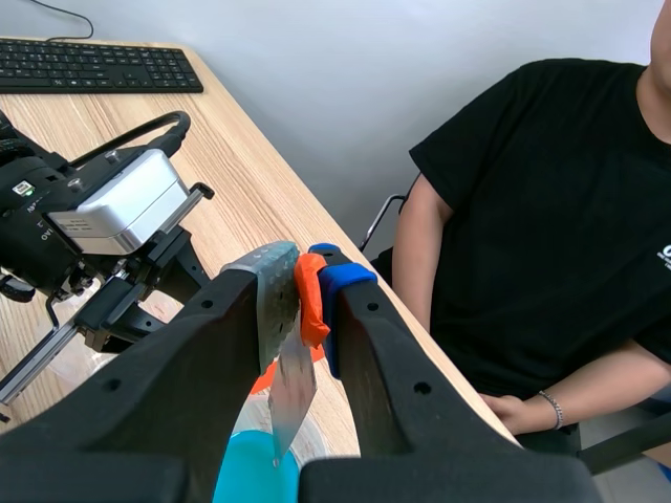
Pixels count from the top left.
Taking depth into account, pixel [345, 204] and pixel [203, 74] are 433 mm apart.
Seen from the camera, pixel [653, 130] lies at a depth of 526 mm.
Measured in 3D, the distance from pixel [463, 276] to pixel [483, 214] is 105 mm.
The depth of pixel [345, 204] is 1017 mm.
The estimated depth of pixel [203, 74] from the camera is 735 mm.
